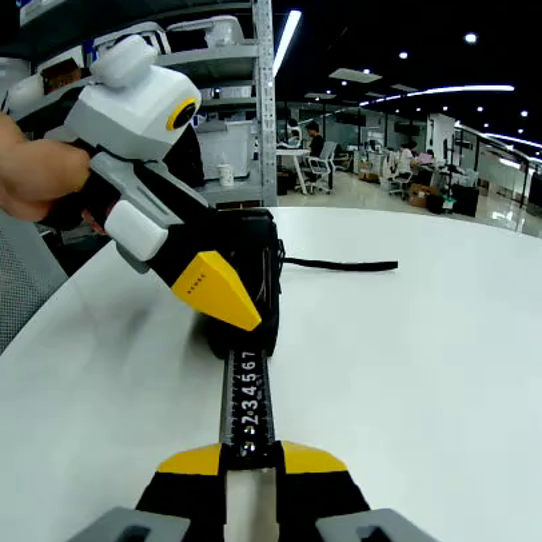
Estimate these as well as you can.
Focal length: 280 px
1. Ignore everything else; how wide is the tape measure?
Approx. 2.5 centimeters
2. Find the distance between the tape measure and the camera.
Approx. 14.0 centimeters
